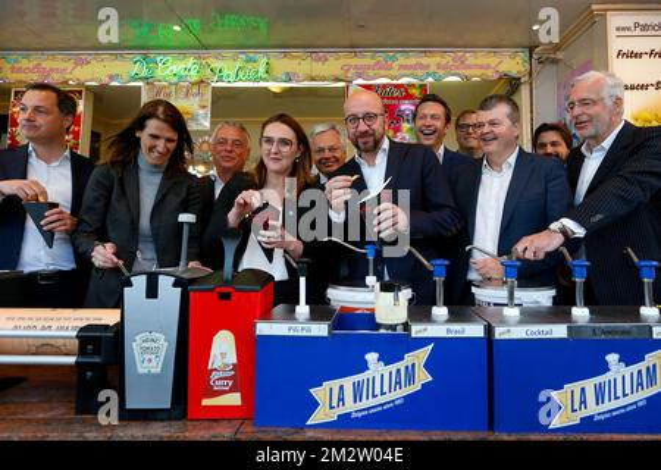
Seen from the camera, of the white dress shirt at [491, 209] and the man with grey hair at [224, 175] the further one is the man with grey hair.
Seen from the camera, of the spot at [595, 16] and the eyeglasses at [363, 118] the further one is the spot at [595, 16].
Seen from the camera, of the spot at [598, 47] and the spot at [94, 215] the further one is the spot at [598, 47].
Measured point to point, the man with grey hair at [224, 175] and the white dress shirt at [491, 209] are 1.38 m apart.
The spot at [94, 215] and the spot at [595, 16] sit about 3.49 m from each other.
